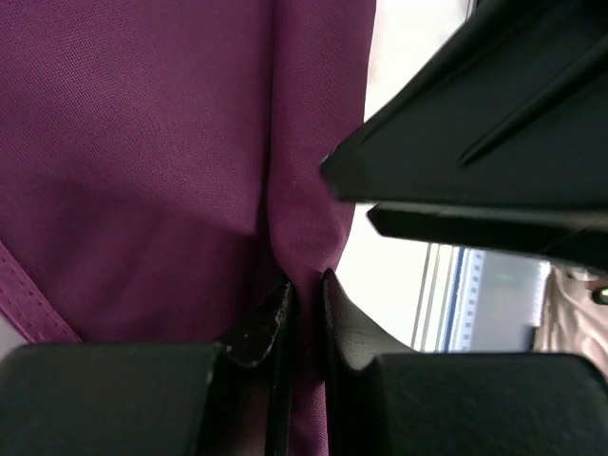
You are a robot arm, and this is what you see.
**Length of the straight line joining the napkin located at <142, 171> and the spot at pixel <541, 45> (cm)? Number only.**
10.5

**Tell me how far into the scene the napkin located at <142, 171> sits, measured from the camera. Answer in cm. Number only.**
10.7

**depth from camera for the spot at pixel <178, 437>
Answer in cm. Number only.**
3.2

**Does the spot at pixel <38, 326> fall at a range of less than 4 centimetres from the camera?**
No.

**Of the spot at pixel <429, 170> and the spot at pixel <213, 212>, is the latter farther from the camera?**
Yes.

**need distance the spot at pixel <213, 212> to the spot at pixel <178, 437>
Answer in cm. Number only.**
9.8

